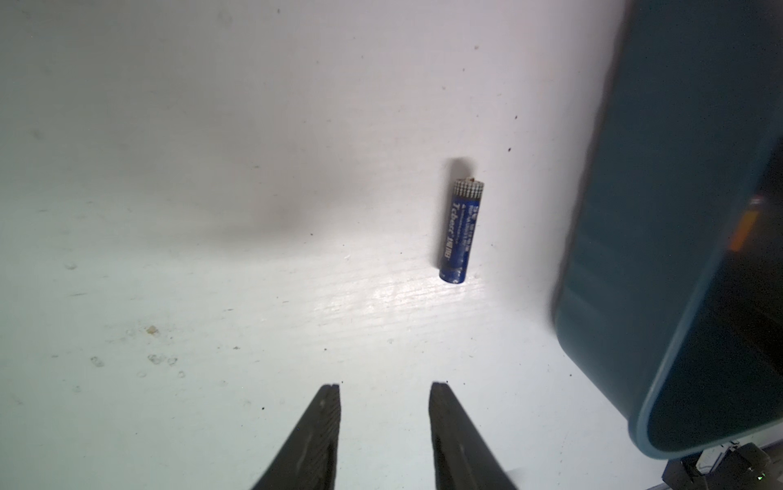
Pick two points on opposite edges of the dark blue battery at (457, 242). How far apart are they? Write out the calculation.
Physical size ~ 4.8 cm
Opposite edges: (450, 283), (469, 177)
Size in the image = sqrt((469 - 450)**2 + (283 - 177)**2) = 108 px
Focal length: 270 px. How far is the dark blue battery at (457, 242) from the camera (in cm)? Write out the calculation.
Distance = focal length * physical size / size in the image = 270 * 4.8 / 108 = 12.0 cm
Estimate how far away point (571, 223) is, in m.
0.16
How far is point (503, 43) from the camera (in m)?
0.11
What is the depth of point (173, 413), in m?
0.14
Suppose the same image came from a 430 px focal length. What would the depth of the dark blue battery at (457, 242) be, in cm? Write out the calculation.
Distance = focal length * physical size / size in the image = 430 * 4.8 / 108 = 19.1 cm
